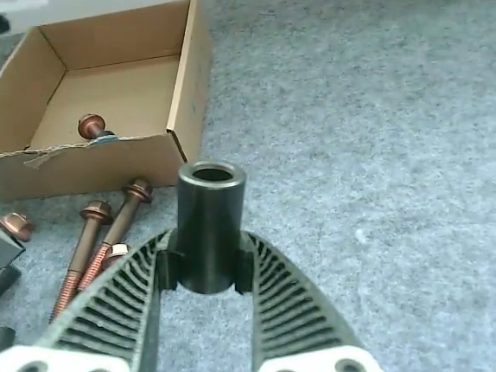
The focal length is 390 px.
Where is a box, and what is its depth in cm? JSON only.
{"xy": [117, 96], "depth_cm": 33.5}
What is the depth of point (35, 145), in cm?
31.5
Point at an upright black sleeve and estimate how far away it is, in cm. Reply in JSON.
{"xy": [209, 217], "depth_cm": 10.0}
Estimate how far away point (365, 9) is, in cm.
34.4
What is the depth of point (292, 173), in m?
0.25
